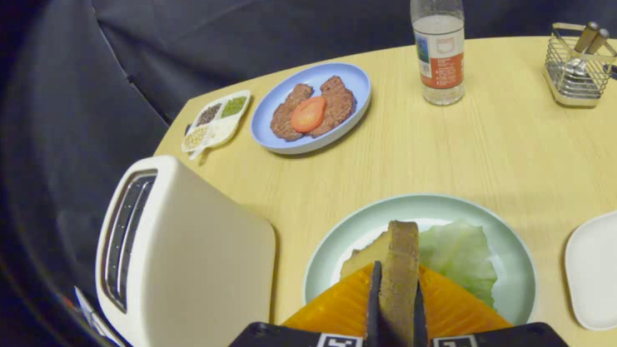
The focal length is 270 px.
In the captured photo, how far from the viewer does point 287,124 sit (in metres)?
0.405

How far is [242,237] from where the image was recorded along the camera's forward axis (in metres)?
0.246

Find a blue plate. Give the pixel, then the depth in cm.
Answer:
[352, 82], 41.2 cm

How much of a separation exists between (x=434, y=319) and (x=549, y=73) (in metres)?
0.411

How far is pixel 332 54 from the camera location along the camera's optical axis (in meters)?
0.618

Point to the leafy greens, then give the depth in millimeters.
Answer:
(463,257), 188 millimeters

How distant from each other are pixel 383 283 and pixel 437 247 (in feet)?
0.399

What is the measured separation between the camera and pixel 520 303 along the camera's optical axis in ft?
0.476

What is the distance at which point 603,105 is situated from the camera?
193 mm

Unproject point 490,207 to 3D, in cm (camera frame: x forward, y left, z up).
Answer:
(22.0, -17.6, -4.4)

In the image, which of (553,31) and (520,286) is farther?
(553,31)

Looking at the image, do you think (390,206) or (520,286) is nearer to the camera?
(520,286)

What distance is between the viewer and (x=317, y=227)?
0.300m

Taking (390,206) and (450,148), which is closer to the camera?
(390,206)

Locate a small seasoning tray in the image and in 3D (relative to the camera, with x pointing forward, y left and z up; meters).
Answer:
[217, 120], at (0.513, 0.191, 0.113)

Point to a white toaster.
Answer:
(181, 257)

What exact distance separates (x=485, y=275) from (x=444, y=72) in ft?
0.888

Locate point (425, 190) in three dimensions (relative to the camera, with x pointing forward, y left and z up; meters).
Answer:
(0.269, -0.124, -0.022)

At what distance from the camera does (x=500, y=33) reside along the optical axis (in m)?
0.438

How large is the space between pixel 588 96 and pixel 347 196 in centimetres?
36.8

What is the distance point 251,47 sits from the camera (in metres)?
0.640

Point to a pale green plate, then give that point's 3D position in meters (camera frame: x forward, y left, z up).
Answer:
[344, 245], at (0.258, -0.032, -0.083)

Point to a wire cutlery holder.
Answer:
(579, 66)
